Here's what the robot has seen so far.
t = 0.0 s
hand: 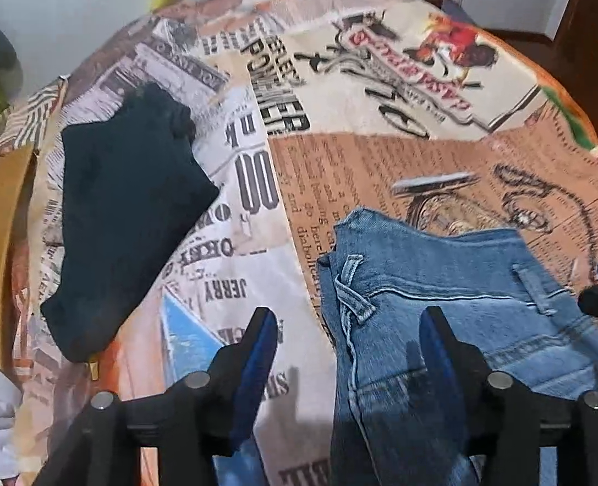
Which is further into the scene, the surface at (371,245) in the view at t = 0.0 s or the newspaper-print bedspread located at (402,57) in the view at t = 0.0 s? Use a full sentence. The newspaper-print bedspread located at (402,57) in the view at t = 0.0 s is further away.
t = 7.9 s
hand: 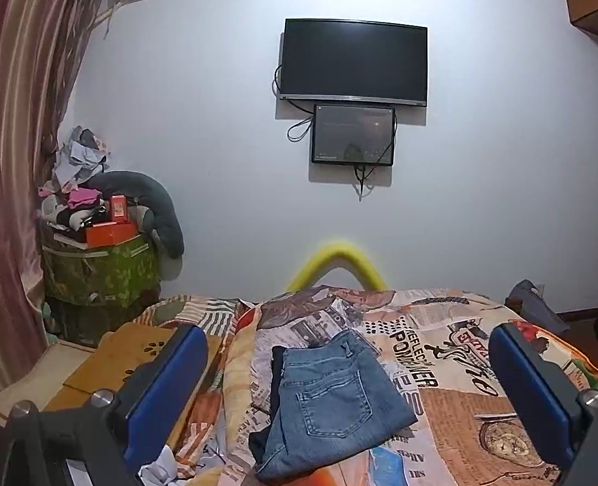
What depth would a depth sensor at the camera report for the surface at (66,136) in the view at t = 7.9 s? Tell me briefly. Roughly 160.2cm from the viewpoint.
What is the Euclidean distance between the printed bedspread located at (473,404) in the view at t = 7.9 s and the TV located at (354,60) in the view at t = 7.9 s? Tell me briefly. Best guess: 151.9cm.
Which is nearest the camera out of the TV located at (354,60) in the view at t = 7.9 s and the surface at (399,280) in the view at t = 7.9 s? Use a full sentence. It looks like the TV located at (354,60) in the view at t = 7.9 s is nearer.
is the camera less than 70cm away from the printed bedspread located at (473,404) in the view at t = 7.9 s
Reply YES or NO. YES
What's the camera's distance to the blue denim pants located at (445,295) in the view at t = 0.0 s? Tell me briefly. I'd estimate 17.7cm.
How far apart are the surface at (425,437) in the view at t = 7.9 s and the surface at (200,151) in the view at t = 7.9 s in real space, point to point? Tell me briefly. That's roughly 162.3cm.
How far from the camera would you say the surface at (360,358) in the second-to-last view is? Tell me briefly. It's about 15.5cm away.
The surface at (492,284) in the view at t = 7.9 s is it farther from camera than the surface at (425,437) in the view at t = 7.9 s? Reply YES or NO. YES
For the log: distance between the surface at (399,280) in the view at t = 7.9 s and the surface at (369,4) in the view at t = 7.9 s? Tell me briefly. My estimate is 151.2cm.
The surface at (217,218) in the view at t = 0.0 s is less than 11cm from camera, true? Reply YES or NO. NO
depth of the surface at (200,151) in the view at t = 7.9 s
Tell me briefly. About 167.0cm.
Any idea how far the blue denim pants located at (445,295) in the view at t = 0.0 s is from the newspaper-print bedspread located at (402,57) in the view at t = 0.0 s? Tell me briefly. I'd say 43.0cm.
